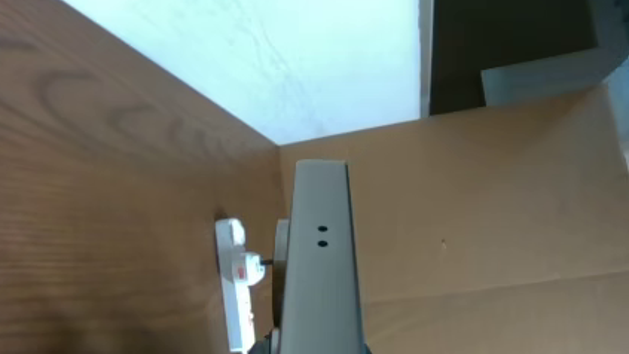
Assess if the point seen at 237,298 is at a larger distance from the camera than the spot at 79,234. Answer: Yes.
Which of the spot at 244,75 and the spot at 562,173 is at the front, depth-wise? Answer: The spot at 244,75.
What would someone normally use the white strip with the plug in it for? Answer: It is normally used to supply electricity to several plugged-in devices at once.
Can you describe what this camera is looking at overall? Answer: A grey gripper part with two small dark holes sticks up in the middle of a tilted view. On one side is a brown wood-grain surface with a white power strip, and on the other is a plain tan surface. A bright white panel and a dark area can be seen toward the top.
